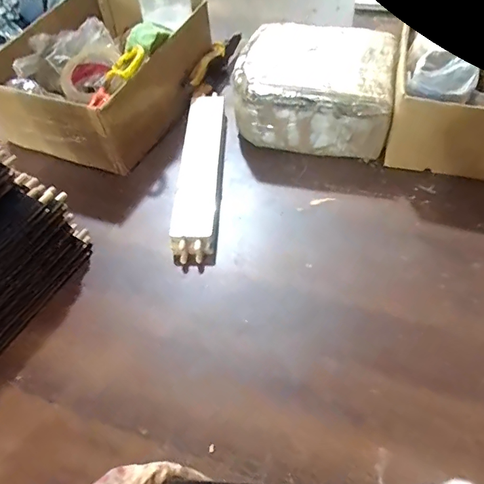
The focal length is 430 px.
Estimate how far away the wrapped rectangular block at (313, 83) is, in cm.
67.7
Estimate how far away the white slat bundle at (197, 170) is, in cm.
63.9
